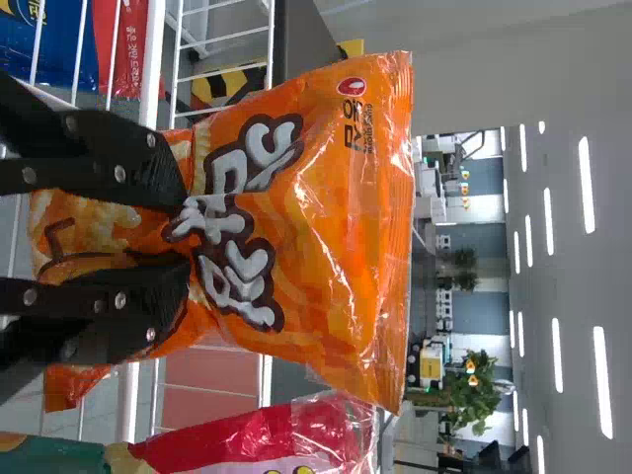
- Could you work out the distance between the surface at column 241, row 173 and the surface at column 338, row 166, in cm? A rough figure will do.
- Approximately 4cm
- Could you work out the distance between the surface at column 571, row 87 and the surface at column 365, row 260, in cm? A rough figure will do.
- Approximately 194cm
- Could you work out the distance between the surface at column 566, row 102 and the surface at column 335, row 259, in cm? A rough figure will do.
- Approximately 206cm
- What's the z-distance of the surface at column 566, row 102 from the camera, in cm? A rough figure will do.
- Approximately 176cm
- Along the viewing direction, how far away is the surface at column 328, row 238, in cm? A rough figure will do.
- Approximately 14cm
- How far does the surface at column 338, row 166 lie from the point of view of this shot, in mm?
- Approximately 146mm
